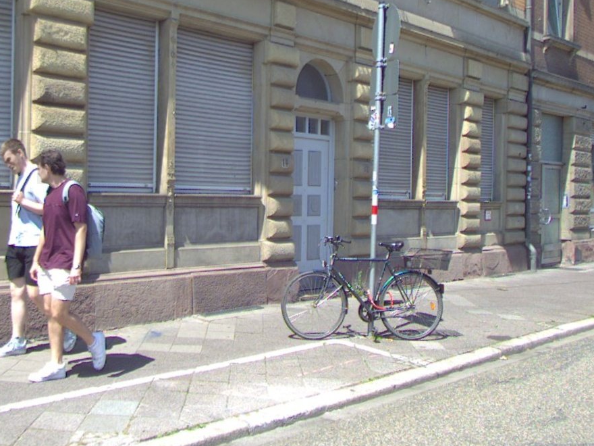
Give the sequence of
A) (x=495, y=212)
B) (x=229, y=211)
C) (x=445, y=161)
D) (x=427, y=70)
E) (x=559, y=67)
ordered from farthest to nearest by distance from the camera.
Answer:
(x=559, y=67) → (x=495, y=212) → (x=445, y=161) → (x=427, y=70) → (x=229, y=211)

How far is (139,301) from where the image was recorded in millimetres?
7222

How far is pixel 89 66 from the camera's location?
6.98 metres

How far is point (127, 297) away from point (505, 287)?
22.6 feet

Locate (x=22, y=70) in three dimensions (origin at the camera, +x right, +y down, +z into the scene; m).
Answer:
(-2.70, -1.44, 6.24)

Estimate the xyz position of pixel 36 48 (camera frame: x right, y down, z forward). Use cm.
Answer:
(-255, -165, 623)

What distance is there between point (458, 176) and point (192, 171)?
615 centimetres

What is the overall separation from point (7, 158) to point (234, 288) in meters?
3.51

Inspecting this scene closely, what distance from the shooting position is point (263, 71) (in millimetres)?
8806

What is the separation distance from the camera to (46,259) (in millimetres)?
5108

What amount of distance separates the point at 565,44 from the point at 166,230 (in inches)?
462

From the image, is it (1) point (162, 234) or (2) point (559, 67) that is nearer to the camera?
(1) point (162, 234)

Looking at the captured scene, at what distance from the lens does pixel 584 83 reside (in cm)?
1636

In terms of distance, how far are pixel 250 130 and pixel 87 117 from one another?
8.61 ft

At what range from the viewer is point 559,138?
1644 centimetres

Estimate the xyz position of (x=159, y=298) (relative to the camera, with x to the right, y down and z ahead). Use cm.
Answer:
(-155, 82, 745)

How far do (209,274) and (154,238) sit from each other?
0.83 meters

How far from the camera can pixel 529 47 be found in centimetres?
1459

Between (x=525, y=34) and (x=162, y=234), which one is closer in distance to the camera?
(x=162, y=234)

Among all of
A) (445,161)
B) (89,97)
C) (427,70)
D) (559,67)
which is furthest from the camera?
(559,67)

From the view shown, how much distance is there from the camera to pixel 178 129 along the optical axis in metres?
8.02

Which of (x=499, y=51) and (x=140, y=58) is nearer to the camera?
(x=140, y=58)

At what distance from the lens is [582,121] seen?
55.3ft
